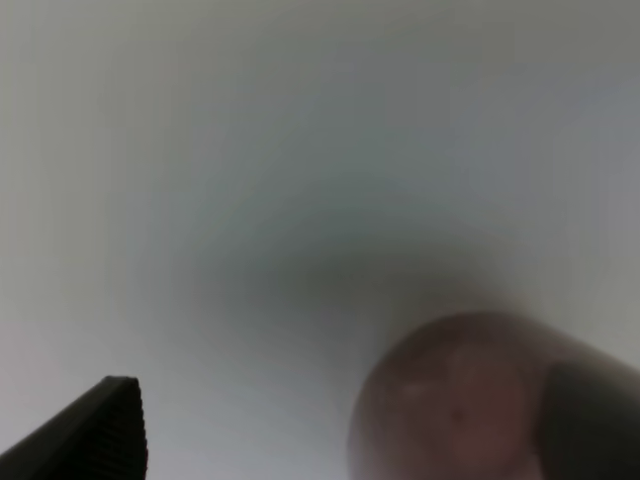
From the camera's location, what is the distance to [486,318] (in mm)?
132

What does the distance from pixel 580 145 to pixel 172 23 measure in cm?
8.6

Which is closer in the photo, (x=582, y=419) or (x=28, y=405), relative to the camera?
(x=582, y=419)

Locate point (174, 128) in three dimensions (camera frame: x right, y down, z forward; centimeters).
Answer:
(-2.9, -2.2, 12.4)

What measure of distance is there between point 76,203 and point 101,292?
0.019 meters

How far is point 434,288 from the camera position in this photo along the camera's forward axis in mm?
131

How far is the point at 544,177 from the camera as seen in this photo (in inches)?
5.07

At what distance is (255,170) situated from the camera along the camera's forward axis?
4.98 inches

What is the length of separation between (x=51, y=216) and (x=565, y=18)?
111 millimetres

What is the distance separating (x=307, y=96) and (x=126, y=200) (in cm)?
4.2

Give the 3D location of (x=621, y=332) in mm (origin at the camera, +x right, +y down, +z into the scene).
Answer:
(65, 20, 133)

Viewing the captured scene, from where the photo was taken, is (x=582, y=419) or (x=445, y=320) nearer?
(x=582, y=419)

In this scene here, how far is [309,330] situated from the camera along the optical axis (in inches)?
5.17

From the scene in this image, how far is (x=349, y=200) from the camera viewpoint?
128mm

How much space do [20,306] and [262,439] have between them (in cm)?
5.7

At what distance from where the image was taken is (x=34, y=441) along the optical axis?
94mm

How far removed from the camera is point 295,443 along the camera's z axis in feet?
0.438

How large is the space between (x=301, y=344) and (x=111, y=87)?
0.213 feet

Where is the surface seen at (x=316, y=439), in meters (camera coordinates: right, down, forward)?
(-0.001, 0.043, 0.134)

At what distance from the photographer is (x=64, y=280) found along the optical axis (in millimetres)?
128

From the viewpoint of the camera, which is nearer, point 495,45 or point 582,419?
point 582,419
